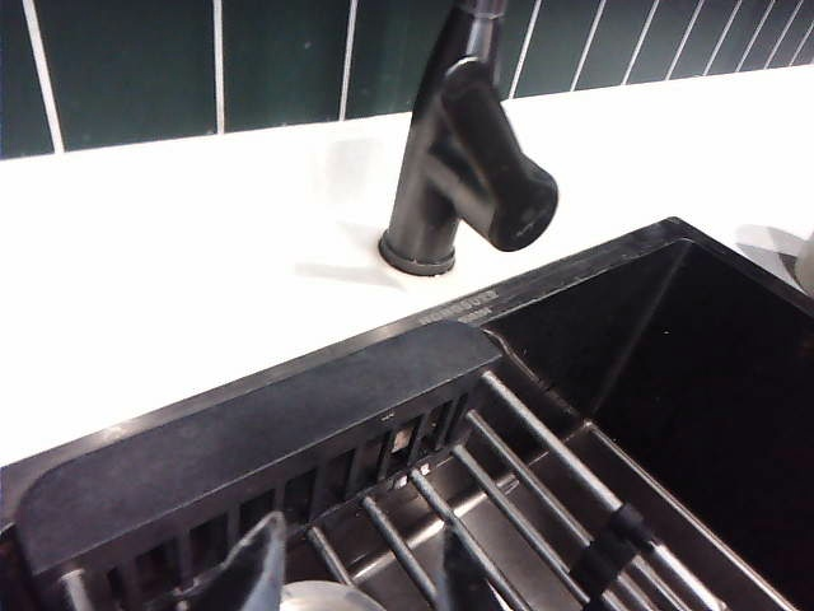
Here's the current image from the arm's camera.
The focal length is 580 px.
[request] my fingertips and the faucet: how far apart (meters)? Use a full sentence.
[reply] The gap between the jaw tips and the faucet is about 0.194 metres.
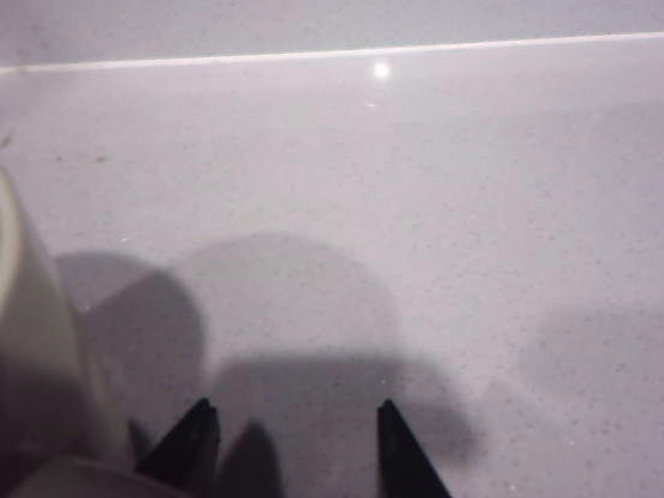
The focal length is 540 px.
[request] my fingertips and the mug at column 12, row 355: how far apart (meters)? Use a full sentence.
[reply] The gap between the jaw tips and the mug at column 12, row 355 is about 0.046 metres.
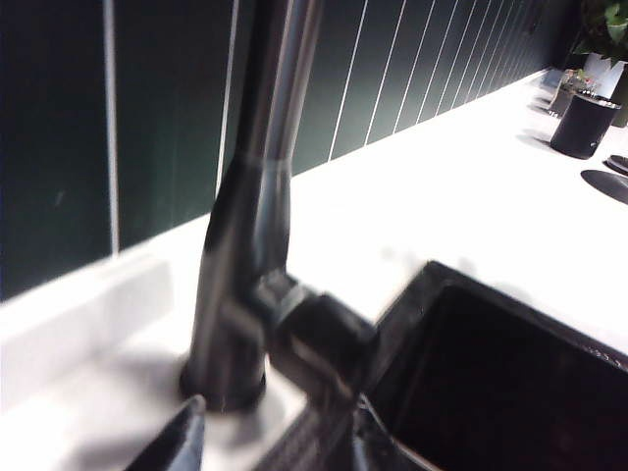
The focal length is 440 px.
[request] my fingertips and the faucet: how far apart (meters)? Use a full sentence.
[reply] The gap between the jaw tips and the faucet is about 0.104 metres.
